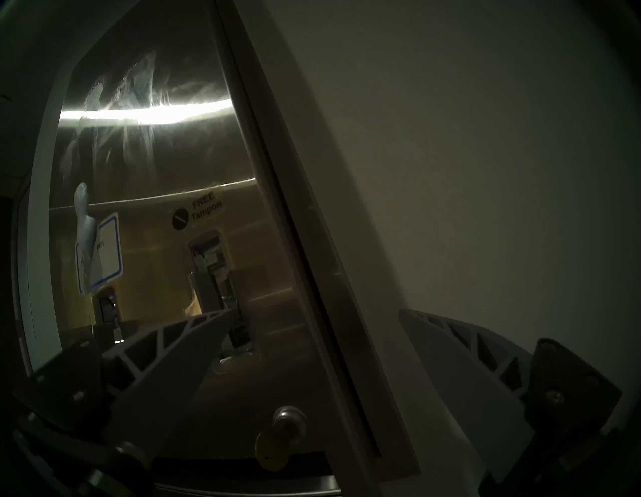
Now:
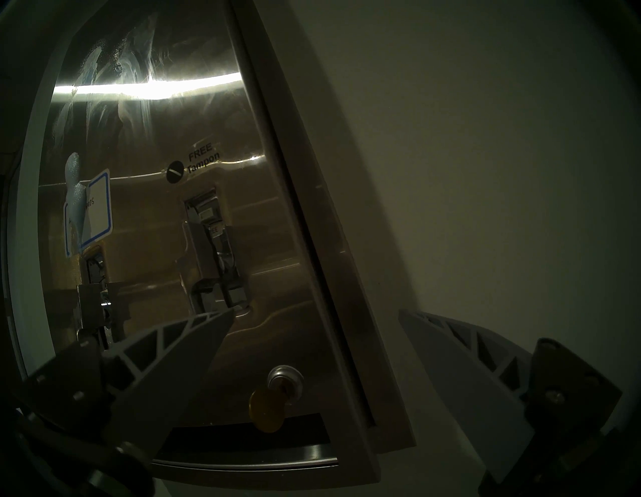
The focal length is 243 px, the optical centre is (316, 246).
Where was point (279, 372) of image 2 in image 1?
[283, 413]
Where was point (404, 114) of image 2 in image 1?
[399, 150]
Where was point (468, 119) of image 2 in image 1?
[463, 151]
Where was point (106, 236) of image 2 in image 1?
[117, 278]
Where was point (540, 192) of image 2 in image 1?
[539, 221]
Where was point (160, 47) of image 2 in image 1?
[160, 90]
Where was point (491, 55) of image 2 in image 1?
[486, 80]
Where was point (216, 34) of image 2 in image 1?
[213, 79]
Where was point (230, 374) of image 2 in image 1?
[238, 412]
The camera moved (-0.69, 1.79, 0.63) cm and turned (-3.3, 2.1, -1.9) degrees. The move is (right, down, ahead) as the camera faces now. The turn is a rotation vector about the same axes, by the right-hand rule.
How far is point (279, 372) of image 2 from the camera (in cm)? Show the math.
Same point in image 1: (283, 413)
Lens distortion: too large to triangulate
Estimated depth ~ 13.2 cm
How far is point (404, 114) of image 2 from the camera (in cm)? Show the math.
Same point in image 1: (399, 150)
Lens distortion: too large to triangulate
Estimated depth ~ 18.3 cm
